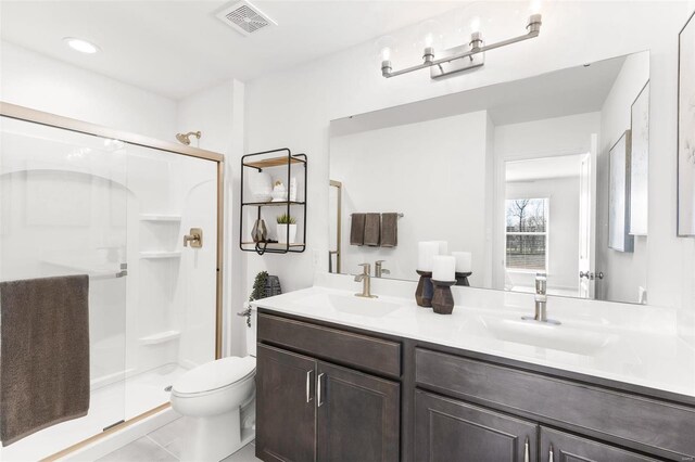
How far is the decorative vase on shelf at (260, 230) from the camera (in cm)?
221.5
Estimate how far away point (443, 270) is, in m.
1.46
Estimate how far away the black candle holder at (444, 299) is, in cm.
144.3
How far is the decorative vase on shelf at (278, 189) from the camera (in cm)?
217.2
